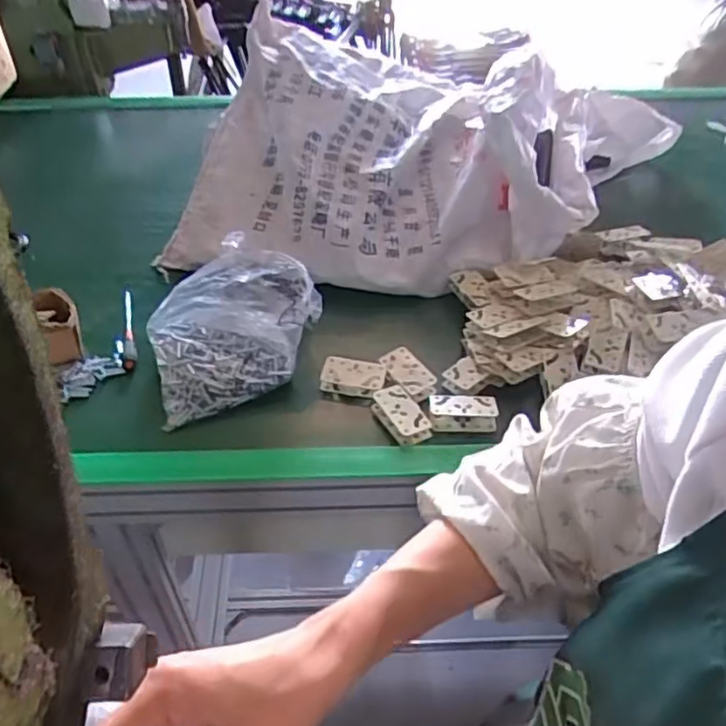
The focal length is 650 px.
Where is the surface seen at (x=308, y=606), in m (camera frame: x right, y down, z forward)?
(-0.118, 0.526, 1.384)

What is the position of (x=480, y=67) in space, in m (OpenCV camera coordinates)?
(0.410, -1.036, 2.289)

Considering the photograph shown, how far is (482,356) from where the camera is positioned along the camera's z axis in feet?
2.729

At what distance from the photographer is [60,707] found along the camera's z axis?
208 mm

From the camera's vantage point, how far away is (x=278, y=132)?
40.27 inches

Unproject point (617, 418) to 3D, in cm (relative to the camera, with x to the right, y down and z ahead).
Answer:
(13.7, 3.0, 35.1)

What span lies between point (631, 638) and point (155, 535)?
672 mm

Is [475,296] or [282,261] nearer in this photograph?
[282,261]

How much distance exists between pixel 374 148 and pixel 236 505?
2.044 feet

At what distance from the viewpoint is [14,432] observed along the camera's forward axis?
0.188 meters

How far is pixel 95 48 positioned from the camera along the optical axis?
1.723 metres

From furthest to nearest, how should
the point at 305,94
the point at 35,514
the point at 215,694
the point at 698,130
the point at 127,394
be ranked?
1. the point at 698,130
2. the point at 305,94
3. the point at 127,394
4. the point at 215,694
5. the point at 35,514

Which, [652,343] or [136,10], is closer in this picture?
[652,343]

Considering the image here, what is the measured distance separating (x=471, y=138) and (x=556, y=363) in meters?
0.437

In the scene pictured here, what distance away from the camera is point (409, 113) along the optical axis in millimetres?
1144

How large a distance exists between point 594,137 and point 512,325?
529 mm

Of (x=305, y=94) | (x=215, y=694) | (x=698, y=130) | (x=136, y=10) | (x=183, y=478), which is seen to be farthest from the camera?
(x=136, y=10)

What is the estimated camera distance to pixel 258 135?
3.488 ft

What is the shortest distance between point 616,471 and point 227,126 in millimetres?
954

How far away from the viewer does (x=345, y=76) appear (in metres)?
1.094

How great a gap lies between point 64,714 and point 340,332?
2.487 ft

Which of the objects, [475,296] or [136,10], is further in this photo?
[136,10]

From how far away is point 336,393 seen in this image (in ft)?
2.673
